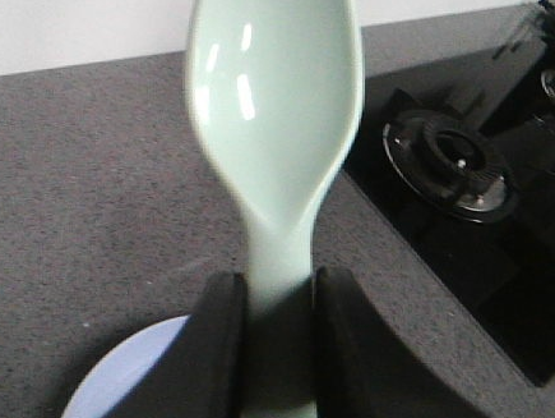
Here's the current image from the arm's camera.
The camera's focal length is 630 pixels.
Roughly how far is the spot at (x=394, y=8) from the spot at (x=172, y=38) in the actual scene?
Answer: about 414 millimetres
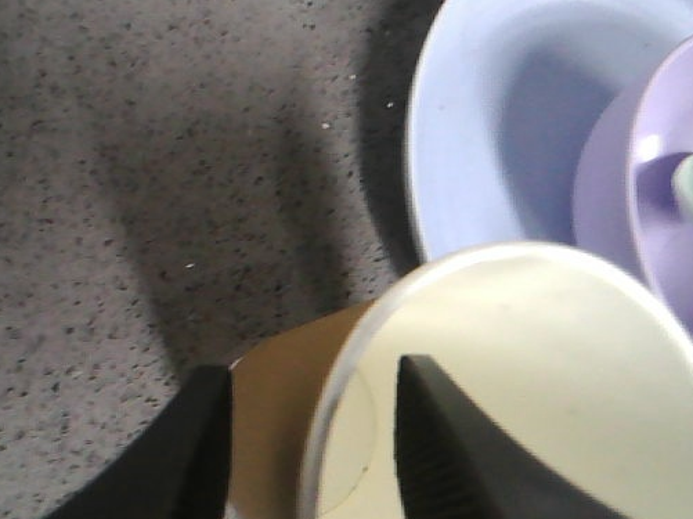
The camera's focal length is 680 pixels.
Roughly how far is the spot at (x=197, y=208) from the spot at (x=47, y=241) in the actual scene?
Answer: about 47 millimetres
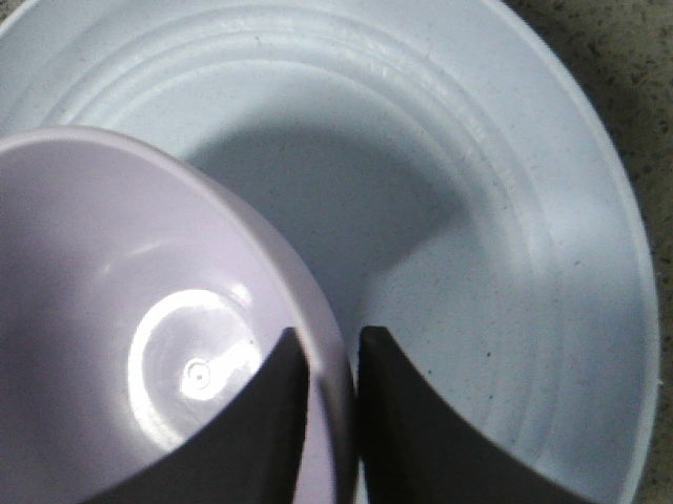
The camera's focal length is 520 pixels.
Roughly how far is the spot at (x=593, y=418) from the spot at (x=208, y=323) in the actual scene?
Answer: about 106 millimetres
